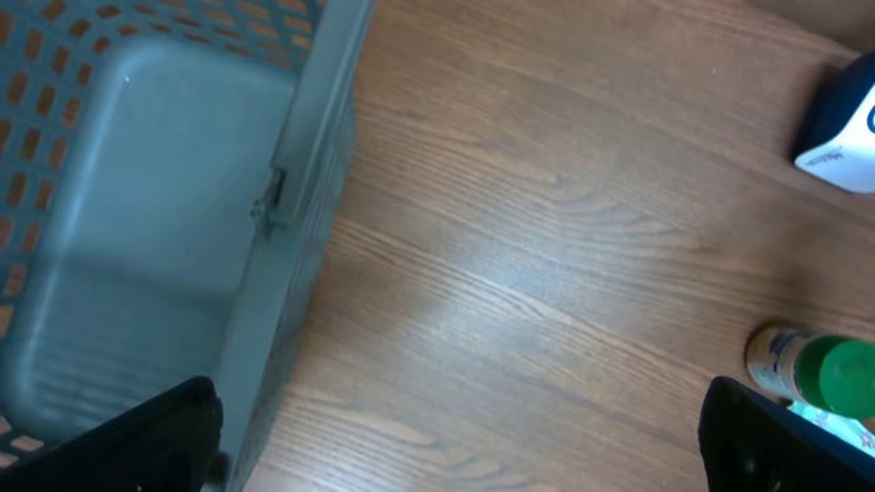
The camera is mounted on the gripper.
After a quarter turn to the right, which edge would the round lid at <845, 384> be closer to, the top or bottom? Bottom
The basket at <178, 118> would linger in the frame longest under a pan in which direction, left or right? Left
